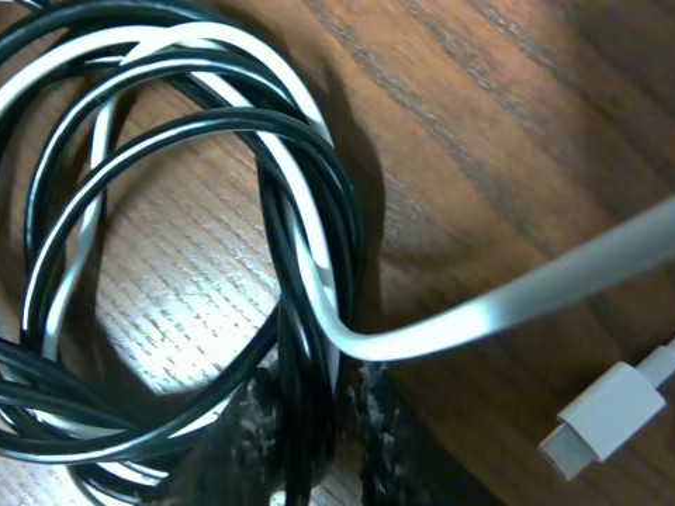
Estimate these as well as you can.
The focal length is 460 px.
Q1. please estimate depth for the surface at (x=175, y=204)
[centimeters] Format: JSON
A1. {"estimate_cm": 10.3}

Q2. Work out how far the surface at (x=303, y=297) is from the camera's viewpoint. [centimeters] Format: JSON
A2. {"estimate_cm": 8.9}

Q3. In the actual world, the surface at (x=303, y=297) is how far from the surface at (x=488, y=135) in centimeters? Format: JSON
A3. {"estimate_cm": 5.0}

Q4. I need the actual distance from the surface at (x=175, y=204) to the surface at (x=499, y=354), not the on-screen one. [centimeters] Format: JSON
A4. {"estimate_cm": 7.8}

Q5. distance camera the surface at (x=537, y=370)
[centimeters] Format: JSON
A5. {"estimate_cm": 9.5}

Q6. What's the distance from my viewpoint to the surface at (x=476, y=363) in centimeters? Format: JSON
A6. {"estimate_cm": 9.7}

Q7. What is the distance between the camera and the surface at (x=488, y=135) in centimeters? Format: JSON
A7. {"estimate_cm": 9.5}

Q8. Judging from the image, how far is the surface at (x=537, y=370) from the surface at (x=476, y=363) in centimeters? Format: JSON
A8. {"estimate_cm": 1.2}

